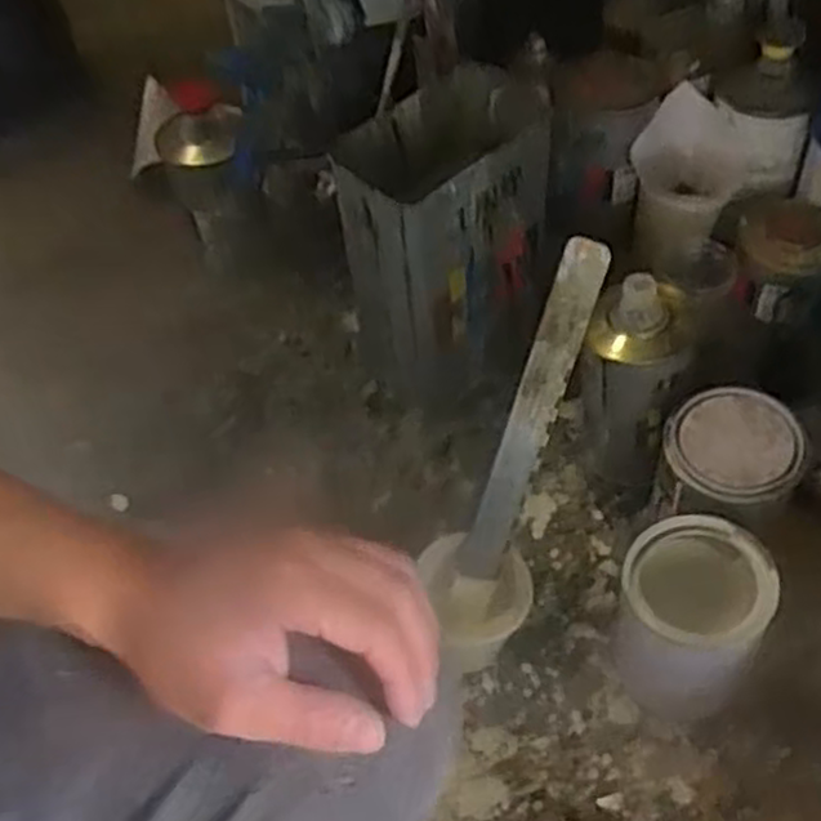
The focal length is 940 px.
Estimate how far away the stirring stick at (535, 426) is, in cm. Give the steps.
Opposite edges: (593, 240), (474, 580)
Physical span ≈ 27.0 cm
Span in pixels = √((593 - 474)² + (580 - 240)²) = 360 px
Depth = focal length × physical span / span in pixels = 940 × 27.0 / 360 = 70.5 cm
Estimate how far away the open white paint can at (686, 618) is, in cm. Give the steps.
Opposite edges: (693, 514), (693, 721)
Physical span ≈ 15.7 cm
Span in pixels = 721 - 514 = 207 px
Depth = focal length × physical span / span in pixels = 940 × 15.7 / 207 = 71.3 cm
